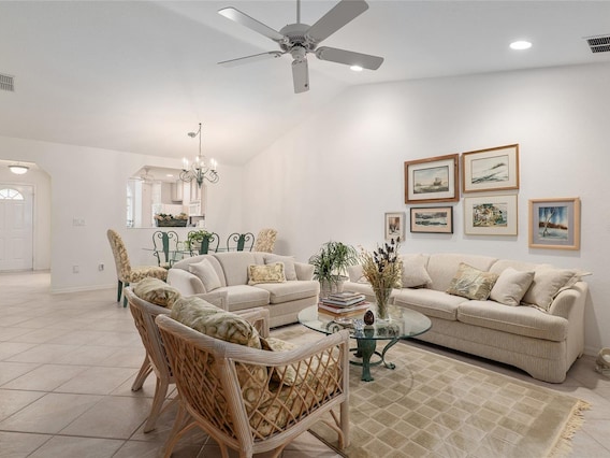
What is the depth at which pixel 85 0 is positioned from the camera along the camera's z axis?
323cm

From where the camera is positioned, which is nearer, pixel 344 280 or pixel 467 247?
pixel 467 247

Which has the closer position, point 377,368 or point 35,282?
point 377,368

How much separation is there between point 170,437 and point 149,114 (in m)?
4.89

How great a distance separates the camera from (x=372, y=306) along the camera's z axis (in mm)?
3246

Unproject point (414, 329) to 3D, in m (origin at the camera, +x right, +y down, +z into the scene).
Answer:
(0.84, 0.78, 2.69)

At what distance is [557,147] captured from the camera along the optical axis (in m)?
3.61

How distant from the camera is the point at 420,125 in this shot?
15.5ft

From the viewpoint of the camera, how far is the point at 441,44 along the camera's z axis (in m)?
3.46

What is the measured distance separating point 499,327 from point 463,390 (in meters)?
0.75

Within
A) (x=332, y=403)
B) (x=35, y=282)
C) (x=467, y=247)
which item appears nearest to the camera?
(x=332, y=403)

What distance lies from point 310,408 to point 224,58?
4202 mm

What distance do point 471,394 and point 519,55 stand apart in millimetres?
3182

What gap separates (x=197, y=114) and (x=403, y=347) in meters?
4.60

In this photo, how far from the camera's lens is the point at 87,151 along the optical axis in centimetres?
616

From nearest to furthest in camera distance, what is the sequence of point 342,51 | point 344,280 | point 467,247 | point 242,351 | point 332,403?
1. point 242,351
2. point 332,403
3. point 342,51
4. point 467,247
5. point 344,280

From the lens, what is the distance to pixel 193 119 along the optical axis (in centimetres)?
575

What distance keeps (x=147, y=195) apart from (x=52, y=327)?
19.7 feet

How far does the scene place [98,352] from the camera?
11.0 feet

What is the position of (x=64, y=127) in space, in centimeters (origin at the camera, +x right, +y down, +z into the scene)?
(-378, -160, 541)

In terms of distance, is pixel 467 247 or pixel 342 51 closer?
pixel 342 51

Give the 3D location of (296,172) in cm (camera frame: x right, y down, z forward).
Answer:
(-15, -106, 651)

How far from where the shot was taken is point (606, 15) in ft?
8.35
